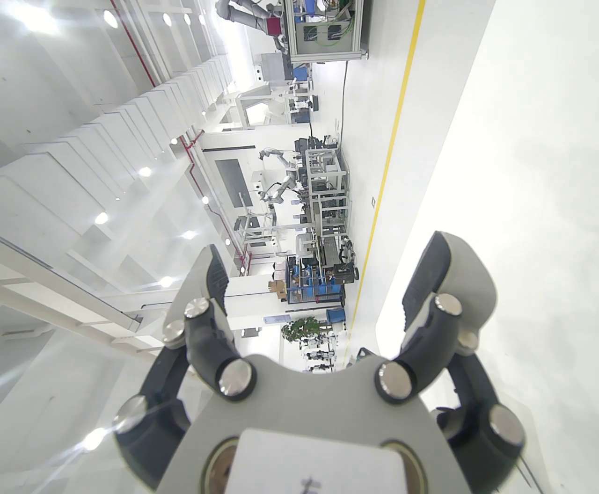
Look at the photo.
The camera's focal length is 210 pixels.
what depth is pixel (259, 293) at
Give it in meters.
6.67
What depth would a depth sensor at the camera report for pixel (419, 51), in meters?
1.51
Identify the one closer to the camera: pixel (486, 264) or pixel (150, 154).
pixel (486, 264)
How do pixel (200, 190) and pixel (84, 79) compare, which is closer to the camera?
pixel (84, 79)
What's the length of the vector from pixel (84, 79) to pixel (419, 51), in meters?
7.37
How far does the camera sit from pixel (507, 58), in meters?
0.22
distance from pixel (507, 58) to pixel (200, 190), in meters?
10.13
